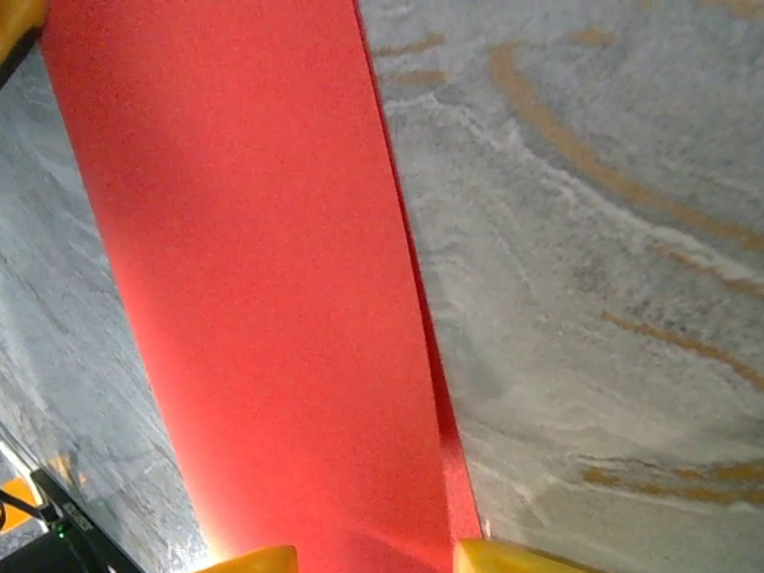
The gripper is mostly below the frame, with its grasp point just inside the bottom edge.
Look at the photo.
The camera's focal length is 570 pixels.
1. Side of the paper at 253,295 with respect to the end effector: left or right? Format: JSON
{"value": "left"}
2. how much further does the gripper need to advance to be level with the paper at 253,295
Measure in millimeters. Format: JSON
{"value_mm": 35}
